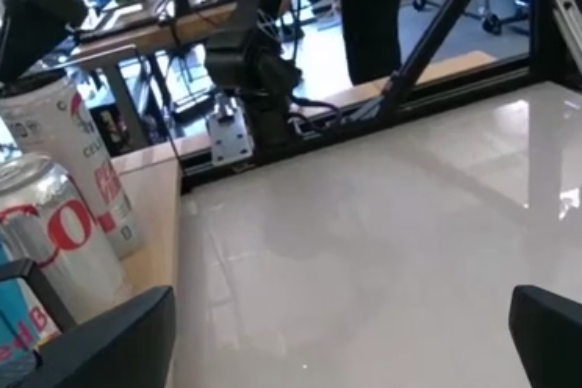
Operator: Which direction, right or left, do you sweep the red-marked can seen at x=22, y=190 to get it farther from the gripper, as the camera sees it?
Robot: left
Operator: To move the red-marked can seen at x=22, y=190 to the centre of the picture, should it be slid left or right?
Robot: right
